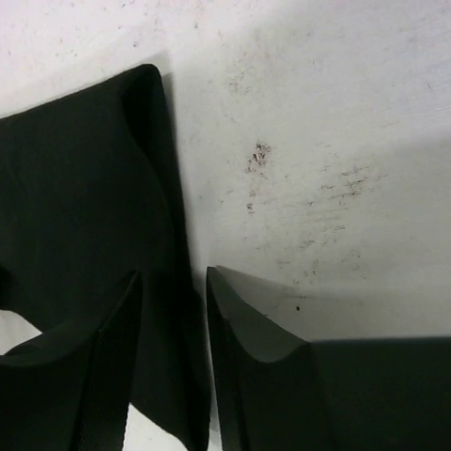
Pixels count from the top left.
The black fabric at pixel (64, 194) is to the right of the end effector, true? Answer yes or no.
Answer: no
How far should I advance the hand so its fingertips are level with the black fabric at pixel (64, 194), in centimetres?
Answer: roughly 6.7 cm
